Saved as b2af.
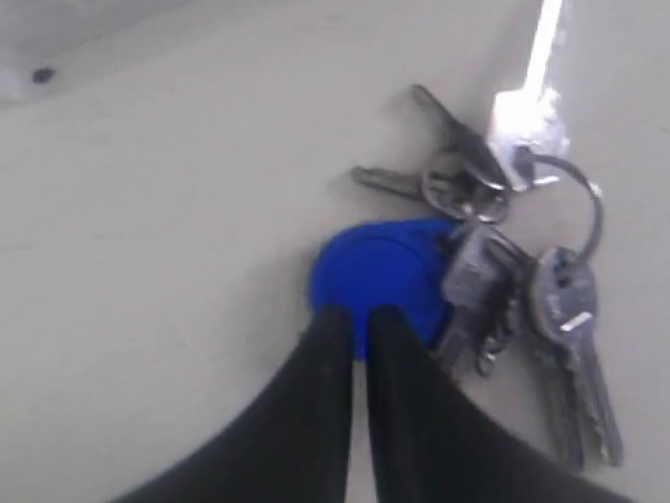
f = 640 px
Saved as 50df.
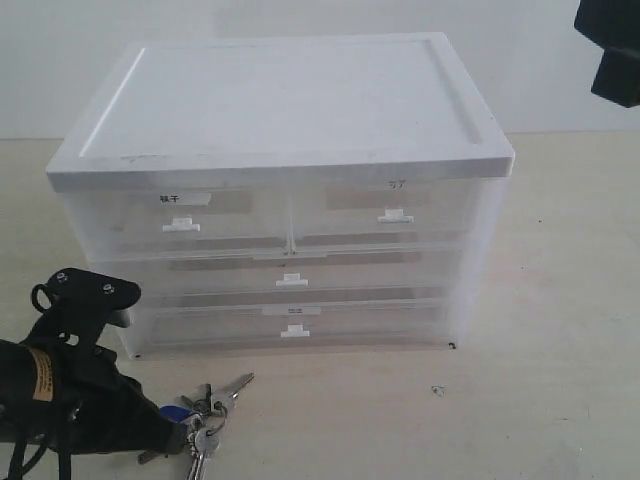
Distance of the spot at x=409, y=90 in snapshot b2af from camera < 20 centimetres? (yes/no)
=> Yes.
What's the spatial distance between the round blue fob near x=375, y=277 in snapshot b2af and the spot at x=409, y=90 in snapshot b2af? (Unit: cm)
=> 4.9 centimetres.
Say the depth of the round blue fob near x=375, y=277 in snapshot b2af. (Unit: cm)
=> 14.2 centimetres.
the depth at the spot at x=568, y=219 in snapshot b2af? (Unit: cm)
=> 15.7 centimetres.
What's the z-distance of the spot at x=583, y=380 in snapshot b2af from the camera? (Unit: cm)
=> 14.8 centimetres.
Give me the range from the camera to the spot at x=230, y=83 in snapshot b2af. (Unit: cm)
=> 15.6 centimetres.
